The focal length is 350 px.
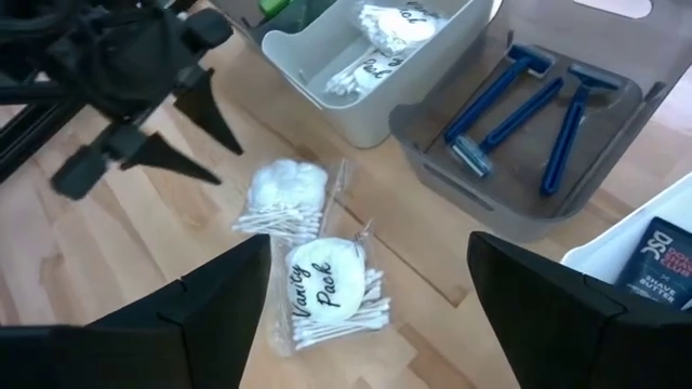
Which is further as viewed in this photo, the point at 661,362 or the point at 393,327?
the point at 393,327

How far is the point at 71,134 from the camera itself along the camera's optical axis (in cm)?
50.9

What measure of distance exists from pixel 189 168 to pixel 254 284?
0.235m

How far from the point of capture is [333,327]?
0.921ft

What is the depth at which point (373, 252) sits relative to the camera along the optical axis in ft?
1.008

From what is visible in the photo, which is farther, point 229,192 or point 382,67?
point 229,192

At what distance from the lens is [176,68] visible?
0.811 feet

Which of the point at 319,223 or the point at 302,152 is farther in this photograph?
the point at 302,152

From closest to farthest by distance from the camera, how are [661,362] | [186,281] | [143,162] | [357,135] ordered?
[661,362] → [186,281] → [143,162] → [357,135]

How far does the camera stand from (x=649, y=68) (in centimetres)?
27.7

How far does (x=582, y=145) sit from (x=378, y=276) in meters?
0.199

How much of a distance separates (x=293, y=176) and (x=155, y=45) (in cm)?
15.8

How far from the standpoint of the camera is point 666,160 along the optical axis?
0.267 metres

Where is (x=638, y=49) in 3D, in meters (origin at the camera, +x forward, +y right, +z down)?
(0.276, 0.233, -0.114)

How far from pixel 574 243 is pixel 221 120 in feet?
1.005

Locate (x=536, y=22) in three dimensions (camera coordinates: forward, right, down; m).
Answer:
(0.320, 0.176, -0.157)

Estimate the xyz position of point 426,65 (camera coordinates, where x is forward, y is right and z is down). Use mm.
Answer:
(301, 70, -109)

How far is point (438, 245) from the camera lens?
0.962ft

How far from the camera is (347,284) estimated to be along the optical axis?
276 millimetres

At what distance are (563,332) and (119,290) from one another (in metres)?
0.421

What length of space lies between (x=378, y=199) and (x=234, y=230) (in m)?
0.151

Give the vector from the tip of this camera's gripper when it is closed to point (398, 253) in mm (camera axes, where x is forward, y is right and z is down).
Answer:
(192, 35, 33)

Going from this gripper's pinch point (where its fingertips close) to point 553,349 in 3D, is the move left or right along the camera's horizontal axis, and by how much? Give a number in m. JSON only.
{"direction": "right", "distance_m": 0.035}

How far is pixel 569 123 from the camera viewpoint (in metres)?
0.290

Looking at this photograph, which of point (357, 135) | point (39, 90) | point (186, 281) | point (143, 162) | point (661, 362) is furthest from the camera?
point (39, 90)

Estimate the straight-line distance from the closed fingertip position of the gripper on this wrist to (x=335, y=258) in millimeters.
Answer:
178

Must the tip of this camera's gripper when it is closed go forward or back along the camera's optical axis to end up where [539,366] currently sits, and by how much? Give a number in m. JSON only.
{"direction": "back", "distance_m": 0.030}
